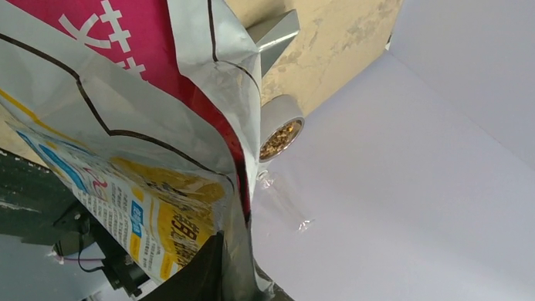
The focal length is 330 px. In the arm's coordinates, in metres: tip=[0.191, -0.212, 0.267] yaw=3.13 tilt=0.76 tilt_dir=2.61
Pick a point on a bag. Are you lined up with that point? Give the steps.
Bag: at (106, 116)
Going straight down, the gripper lands: above the image
Offset right in the image ≈ -0.010 m
Offset up in the image ≈ 0.034 m, after correcting for the viewing angle (in raw pixels, the point is below the landing spot)
Image right, in the arm's axes = (cos(yaw), sin(yaw)) = (cos(3.13), sin(3.13)) = (-1.000, 0.012)
Image up, in the arm's axes = (-sin(yaw), cos(yaw)) = (-0.012, -1.000)
Move = offset right × image right + offset up × image up = -0.010 × (-1.000, 0.012) + 0.034 × (-0.012, -1.000) = (0.010, -0.034) m
Target = tip + move = (0.191, -0.212) + (0.010, -0.034) = (0.201, -0.246) m
Length of the move = √(0.010² + (-0.034)²) = 0.035 m
Lined up (within 0.02 m)? 0.035 ≥ 0.02, so no
